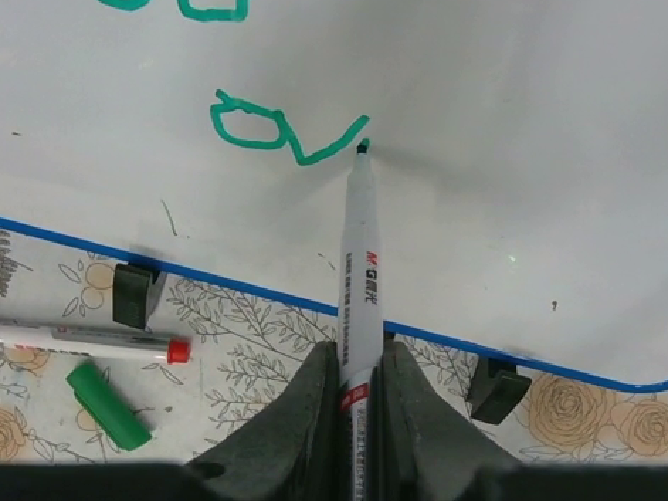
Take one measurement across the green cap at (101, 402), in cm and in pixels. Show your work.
Physical size ≈ 4.0 cm
Opposite edges: (75, 370), (138, 445)
Size in pixels = √((138 − 75)² + (445 − 370)²) = 98 px
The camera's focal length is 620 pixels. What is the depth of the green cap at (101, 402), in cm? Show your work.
Distance = focal length × physical size / size in pixels = 620 × 4.0 / 98 = 25.3 cm
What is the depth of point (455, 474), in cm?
7.4
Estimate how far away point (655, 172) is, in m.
0.170
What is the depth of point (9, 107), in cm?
18.2
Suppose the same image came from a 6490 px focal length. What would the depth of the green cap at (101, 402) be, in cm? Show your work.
Distance = focal length × physical size / size in pixels = 6490 × 4.0 / 98 = 264.9 cm
